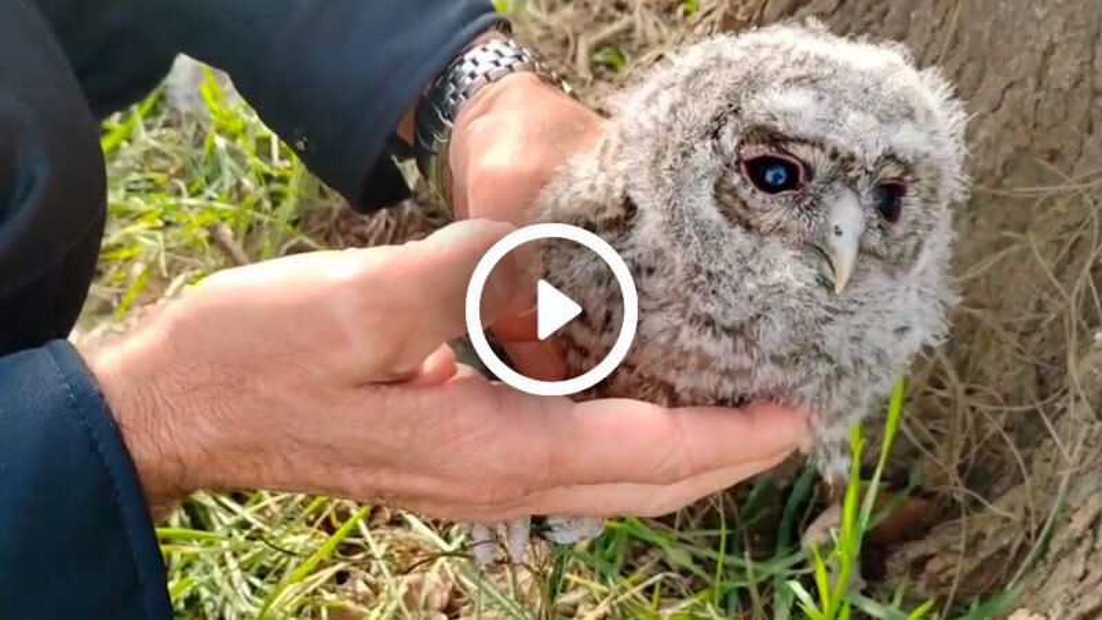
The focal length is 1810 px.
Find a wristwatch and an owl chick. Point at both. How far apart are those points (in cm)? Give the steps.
Wristwatch: pixel (458, 95), depth ≈ 61.7 cm
Owl chick: pixel (765, 229), depth ≈ 49.1 cm
Gap across the image ≈ 10.3 cm
Depth gap = 61.7 − 49.1 = 12.6 cm
Distance = √(gap across the image² + depth gap²) = √(10.3² + 12.6²) = 16.3 cm
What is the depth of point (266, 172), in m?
0.831
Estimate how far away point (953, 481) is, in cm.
64.0
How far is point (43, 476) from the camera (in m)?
0.471
